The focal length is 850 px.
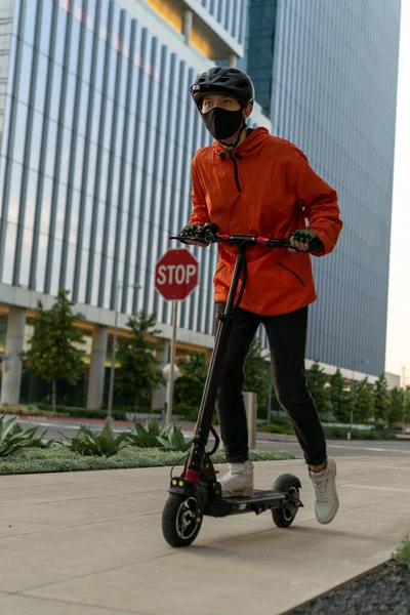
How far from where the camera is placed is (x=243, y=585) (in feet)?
9.78

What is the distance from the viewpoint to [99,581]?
2.91 m

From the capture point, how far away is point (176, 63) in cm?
5478

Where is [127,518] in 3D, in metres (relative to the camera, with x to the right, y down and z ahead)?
(-0.41, 1.11, 4.50)

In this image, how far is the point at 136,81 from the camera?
50.4 metres

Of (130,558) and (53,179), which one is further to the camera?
(53,179)

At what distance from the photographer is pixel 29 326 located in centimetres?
4506

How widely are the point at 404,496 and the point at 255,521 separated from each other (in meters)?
2.45

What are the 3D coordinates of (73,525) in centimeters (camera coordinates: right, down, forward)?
(-64, 106, 413)

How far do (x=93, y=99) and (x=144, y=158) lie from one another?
20.2 ft

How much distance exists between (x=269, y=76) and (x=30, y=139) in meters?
38.3

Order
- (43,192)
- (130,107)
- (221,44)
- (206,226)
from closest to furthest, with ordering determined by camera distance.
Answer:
(206,226)
(43,192)
(130,107)
(221,44)

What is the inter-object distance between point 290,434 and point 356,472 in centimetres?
2803

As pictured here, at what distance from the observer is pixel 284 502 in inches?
173

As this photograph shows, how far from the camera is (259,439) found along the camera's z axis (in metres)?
30.7

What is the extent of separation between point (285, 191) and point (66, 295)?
36.2 meters

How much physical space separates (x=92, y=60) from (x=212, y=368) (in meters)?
44.7

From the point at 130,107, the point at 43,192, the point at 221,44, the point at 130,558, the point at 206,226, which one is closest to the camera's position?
the point at 130,558

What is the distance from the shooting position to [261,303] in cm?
409

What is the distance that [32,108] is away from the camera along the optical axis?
134ft

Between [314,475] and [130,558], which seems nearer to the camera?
[130,558]

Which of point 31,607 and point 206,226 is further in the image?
point 206,226

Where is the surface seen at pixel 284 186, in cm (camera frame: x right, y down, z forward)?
(39, -59, 417)
